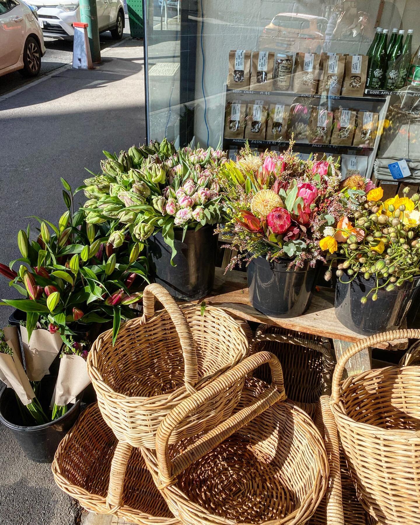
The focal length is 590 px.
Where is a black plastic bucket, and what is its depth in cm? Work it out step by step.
Position in the image: (186, 262)
Edges: (173, 296), (203, 226)
Size in pixels = sqrt((203 - 173)^2 + (296 - 226)^2) = 76 px
Actual size: about 22.3 cm
Depth = focal length * actual size / size in pixels = 590 * 22.3 / 76 = 173.1 cm
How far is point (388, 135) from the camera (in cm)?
282.8
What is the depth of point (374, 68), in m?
2.702
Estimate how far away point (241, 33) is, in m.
2.894
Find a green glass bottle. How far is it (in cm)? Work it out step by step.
Position in the image: (395, 63)
Edges: (389, 90), (401, 29)
Size in pixels = sqrt((401 - 389)^2 + (90 - 29)^2) = 62 px
Actual size: about 28.1 cm
Depth = focal length * actual size / size in pixels = 590 * 28.1 / 62 = 267.4 cm
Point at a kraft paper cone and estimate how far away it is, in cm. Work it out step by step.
Position in the image: (40, 351)
Edges: (34, 380), (43, 329)
Size in pixels = sqrt((43 - 34)^2 + (380 - 329)^2) = 52 px
Actual size: about 15.7 cm
Depth = focal length * actual size / size in pixels = 590 * 15.7 / 52 = 178.1 cm
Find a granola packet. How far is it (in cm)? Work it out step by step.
Position in the image: (331, 73)
Edges: (328, 94), (334, 53)
Size in pixels = sqrt((334 - 328)^2 + (94 - 53)^2) = 41 px
Actual size: about 19.5 cm
Depth = focal length * actual size / size in pixels = 590 * 19.5 / 41 = 280.6 cm
